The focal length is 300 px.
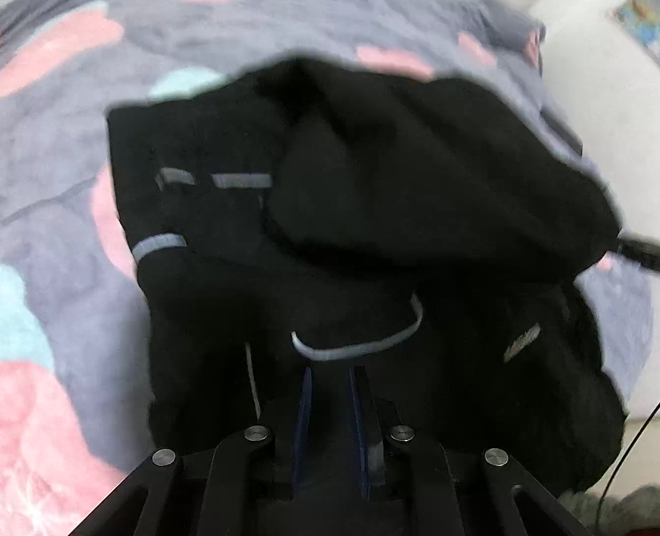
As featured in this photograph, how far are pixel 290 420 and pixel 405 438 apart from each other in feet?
0.102

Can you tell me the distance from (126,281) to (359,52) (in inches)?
17.19

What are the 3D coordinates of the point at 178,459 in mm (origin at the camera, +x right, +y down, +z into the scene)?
(-38, 46, 58)

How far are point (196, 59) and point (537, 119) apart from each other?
2.369 feet

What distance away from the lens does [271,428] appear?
72mm

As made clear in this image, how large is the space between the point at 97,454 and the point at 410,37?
750 mm

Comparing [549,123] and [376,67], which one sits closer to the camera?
[376,67]

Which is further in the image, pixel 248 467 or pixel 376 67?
pixel 376 67

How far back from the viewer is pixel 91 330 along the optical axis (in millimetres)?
160

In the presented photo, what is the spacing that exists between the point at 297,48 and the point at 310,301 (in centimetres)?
37.7

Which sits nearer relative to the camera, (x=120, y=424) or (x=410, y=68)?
(x=120, y=424)

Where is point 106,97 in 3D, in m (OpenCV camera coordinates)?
(-0.234, -0.188, 0.221)

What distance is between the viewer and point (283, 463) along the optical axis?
6.0 cm

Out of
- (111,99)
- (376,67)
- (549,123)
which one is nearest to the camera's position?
(111,99)

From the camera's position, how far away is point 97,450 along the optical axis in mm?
131

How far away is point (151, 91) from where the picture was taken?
0.793 feet

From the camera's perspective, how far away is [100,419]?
0.460ft

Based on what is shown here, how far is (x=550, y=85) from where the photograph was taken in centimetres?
66.2

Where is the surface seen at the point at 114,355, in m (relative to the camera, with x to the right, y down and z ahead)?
(-0.142, 0.054, 0.160)

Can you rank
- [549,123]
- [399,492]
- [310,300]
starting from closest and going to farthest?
[399,492], [310,300], [549,123]

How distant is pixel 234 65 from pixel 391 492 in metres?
0.394

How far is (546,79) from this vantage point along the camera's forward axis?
2.165 feet

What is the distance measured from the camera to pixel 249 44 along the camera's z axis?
0.314 metres
